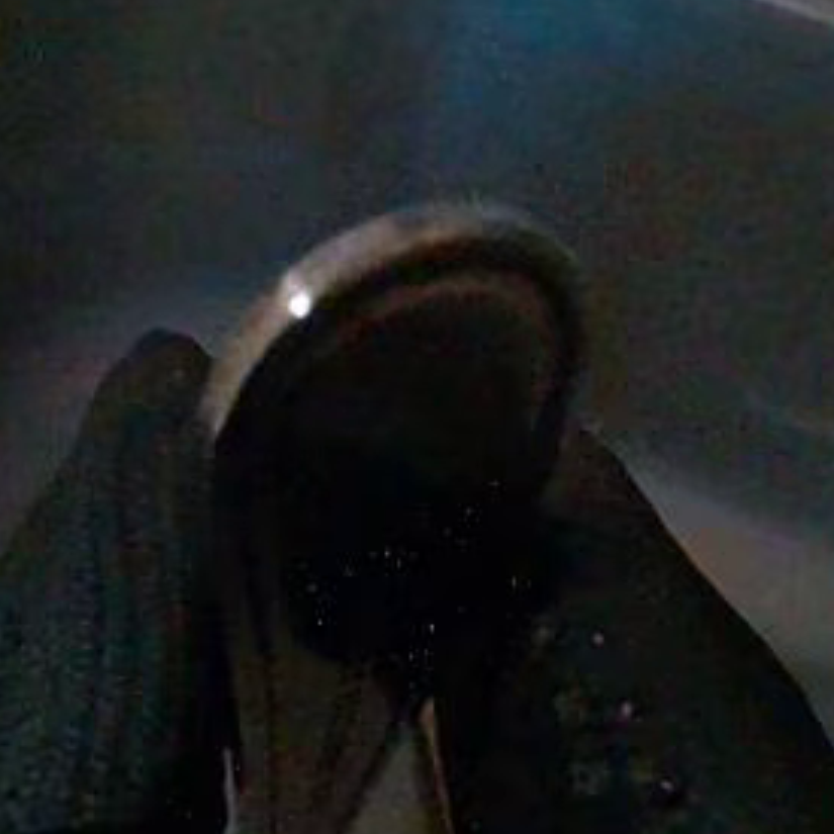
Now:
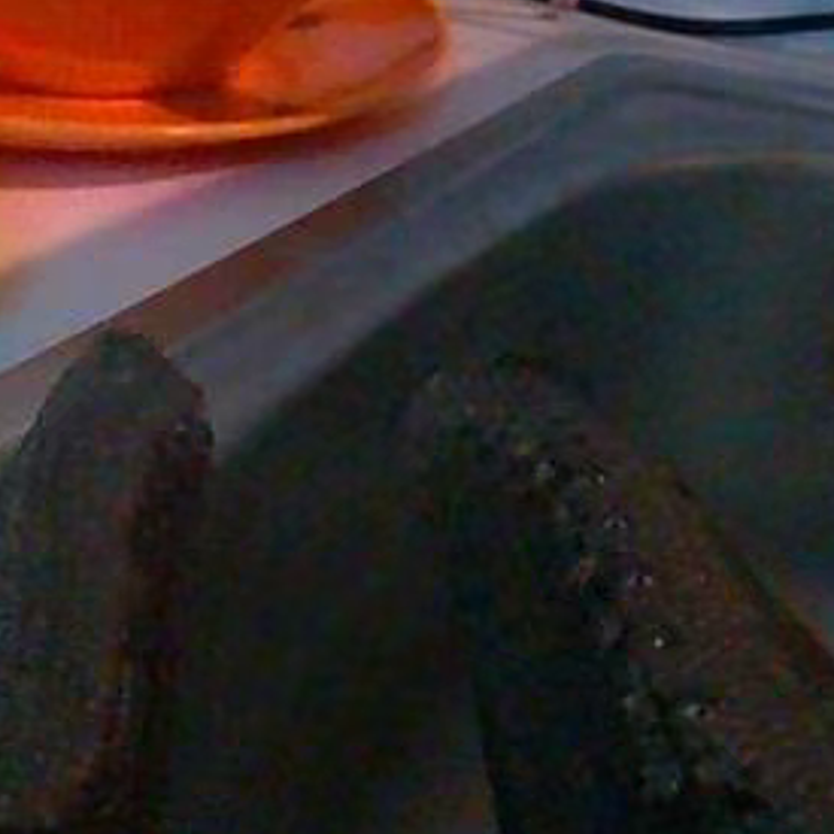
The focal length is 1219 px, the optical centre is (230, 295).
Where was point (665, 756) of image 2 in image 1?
on the gripper
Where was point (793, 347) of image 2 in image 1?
[284, 65]
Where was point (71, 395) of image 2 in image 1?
on the gripper
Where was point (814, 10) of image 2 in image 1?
out of view
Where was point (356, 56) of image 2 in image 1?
out of view
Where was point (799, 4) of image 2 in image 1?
out of view
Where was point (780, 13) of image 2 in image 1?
out of view
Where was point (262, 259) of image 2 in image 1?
out of view
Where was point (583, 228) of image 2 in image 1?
out of view
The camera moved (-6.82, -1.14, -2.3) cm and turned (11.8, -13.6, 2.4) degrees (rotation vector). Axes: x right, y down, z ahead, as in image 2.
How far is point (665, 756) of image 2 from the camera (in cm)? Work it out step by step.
Same point in image 1: it moves with the camera, so can't triangulate
Estimated depth ~ 6.2 cm
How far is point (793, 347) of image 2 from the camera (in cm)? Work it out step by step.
Same point in image 1: (284, 65)
Lens distortion: small
With the camera's turn undone = (284, 65) rotated by (-11.8, 13.6, -2.4) degrees = (575, 308)
Shift in x = 575 - 793 = -218 px
Pixels from centre = 575 - 230 = 345 px
Depth = (focal length * move right - pixels from centre * move ahead) / shift = (1219 * (-6.82) - 345 * (-2.3)) / (-218) = (-8313.58 - (-793.5)) / (-218) = -7520.08 / (-218) = 34.5 cm
